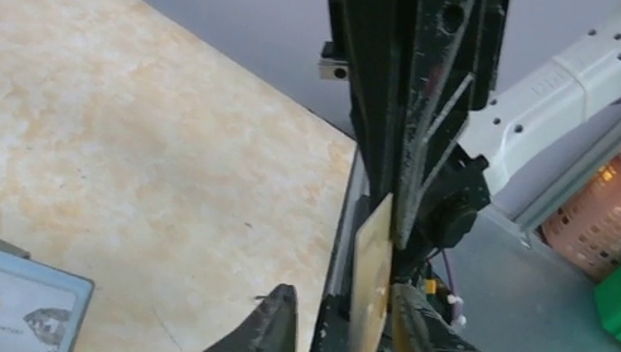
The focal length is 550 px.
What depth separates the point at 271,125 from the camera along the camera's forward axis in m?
0.65

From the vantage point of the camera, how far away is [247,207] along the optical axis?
51.4cm

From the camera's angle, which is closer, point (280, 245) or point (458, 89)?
point (458, 89)

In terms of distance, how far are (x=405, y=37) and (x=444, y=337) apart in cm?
11.9

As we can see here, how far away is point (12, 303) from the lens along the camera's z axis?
307 millimetres

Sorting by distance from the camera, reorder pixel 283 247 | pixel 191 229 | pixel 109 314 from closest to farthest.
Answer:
pixel 109 314 < pixel 191 229 < pixel 283 247

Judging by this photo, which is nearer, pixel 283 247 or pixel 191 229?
pixel 191 229

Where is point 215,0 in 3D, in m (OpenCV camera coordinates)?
(-0.124, -0.230, 0.754)

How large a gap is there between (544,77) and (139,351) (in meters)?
0.39

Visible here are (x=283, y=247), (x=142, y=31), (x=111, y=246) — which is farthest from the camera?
(x=142, y=31)

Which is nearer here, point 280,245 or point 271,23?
point 280,245

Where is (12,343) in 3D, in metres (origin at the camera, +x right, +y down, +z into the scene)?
(-0.160, 0.090, 0.293)

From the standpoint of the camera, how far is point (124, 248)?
399 mm

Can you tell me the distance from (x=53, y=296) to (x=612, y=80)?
0.45 m

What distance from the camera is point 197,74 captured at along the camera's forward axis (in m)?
0.65

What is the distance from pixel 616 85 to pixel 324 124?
372 millimetres

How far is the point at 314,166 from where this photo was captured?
0.64 m

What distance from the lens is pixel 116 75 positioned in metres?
0.56

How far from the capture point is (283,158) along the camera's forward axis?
2.015 ft

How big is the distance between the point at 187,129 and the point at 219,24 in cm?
26.6

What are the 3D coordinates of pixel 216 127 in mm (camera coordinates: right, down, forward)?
(-97, -50, 586)

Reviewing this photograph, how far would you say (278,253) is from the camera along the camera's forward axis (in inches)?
19.21

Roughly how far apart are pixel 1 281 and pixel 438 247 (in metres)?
0.33
